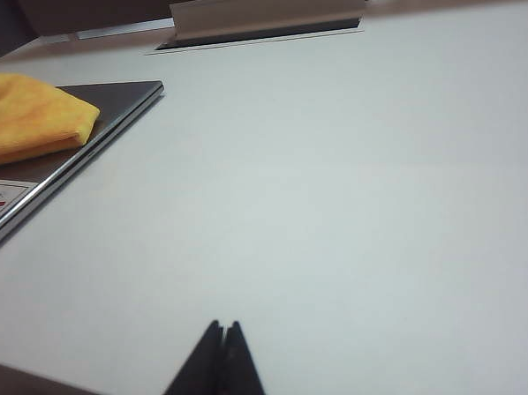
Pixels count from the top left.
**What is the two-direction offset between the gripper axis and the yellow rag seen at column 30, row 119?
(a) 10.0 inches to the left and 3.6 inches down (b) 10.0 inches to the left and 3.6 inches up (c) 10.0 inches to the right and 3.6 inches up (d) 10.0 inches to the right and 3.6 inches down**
(a)

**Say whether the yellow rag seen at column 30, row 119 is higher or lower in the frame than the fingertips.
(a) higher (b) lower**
(a)

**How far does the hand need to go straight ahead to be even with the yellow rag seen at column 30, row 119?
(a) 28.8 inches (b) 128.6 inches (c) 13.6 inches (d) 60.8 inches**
(c)

